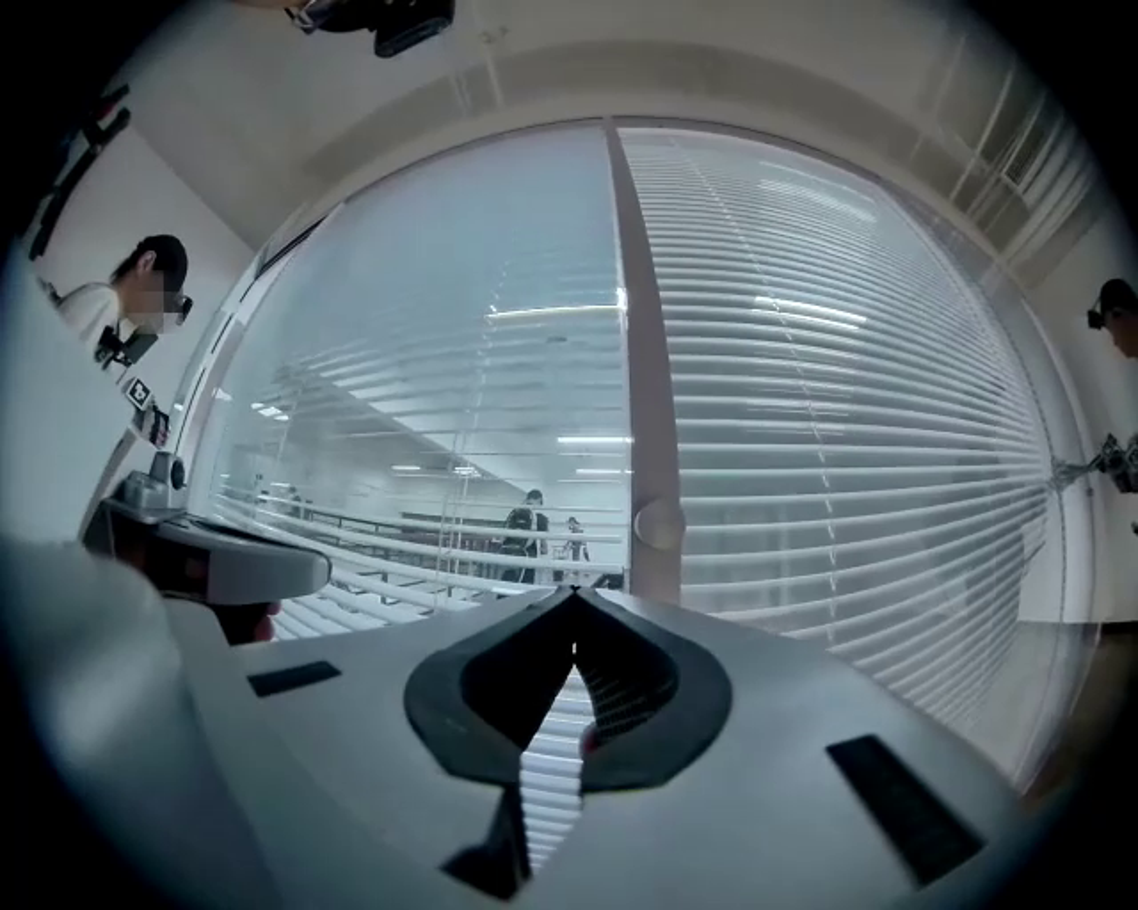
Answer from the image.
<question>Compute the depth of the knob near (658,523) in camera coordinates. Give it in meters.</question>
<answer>approx. 0.174 meters</answer>
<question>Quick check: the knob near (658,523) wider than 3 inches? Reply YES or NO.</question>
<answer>NO</answer>
